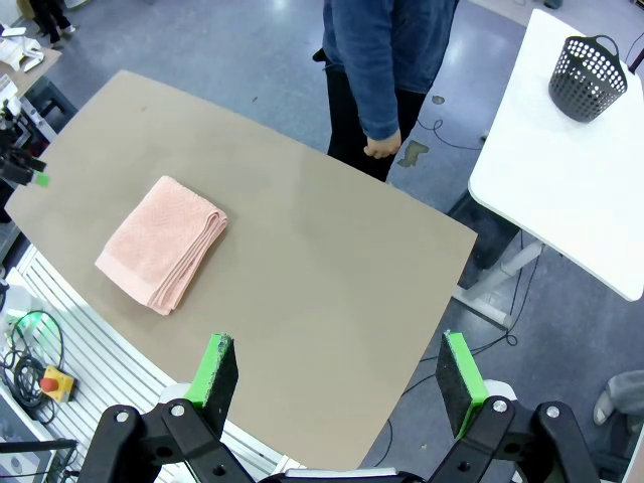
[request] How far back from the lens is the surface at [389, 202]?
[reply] 0.79 m
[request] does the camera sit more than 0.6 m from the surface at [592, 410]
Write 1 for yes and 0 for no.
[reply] 1
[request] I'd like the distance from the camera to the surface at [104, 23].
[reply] 2.55 m
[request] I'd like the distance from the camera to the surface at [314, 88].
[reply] 2.08 m
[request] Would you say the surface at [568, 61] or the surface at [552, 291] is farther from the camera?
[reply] The surface at [552, 291]
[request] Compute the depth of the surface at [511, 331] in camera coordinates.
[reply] 1.59 m
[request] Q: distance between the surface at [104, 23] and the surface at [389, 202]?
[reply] 3.51 m
